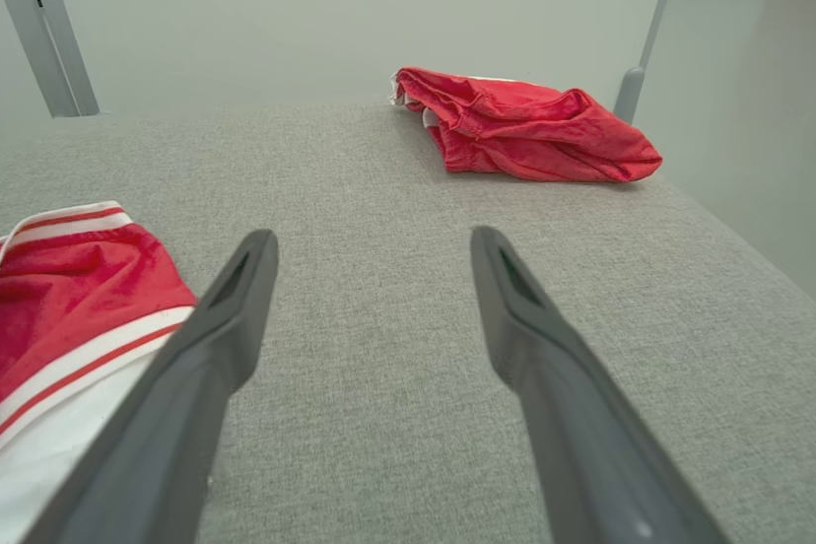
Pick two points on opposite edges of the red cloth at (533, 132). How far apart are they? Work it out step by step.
Physical size ≈ 16.4 cm
Edge pixels: (423, 118), (654, 148)
Apparent size = √((654 − 423)² + (148 − 118)²) = 233 px
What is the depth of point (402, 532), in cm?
16.4
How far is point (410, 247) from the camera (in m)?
0.275
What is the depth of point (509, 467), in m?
0.180
